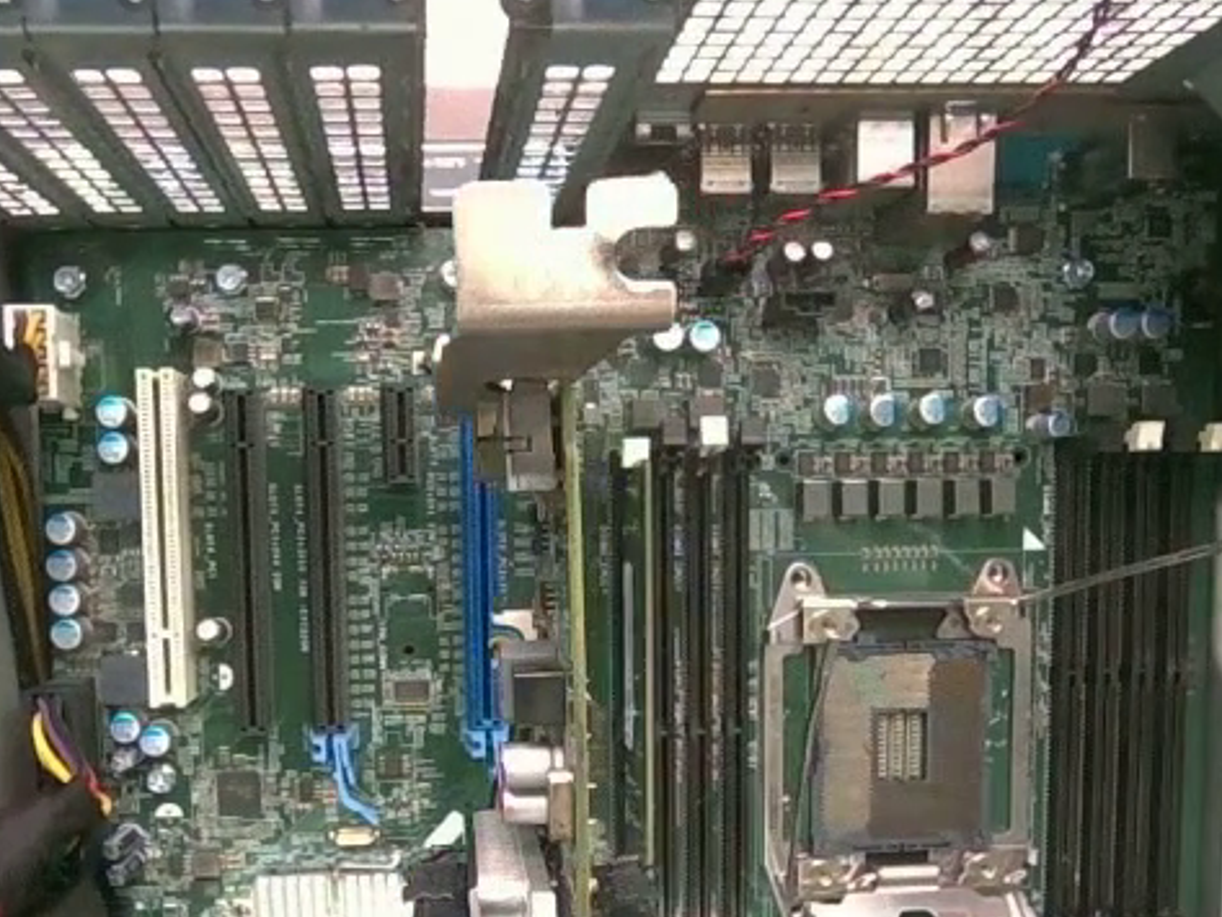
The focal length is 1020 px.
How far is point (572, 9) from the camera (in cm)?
16.0
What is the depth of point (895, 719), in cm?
28.1
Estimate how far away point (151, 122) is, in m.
0.193
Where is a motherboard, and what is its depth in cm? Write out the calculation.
Location: (905, 419)
Opposite edges: (50, 564), (1200, 633)
Apparent span = √((1200 − 50)² + (633 − 564)²) = 1152 px
Physical span ≈ 31.7 cm
Distance from the camera = focal length × physical span / apparent span = 1020 × 31.7 / 1152 = 28.1 cm
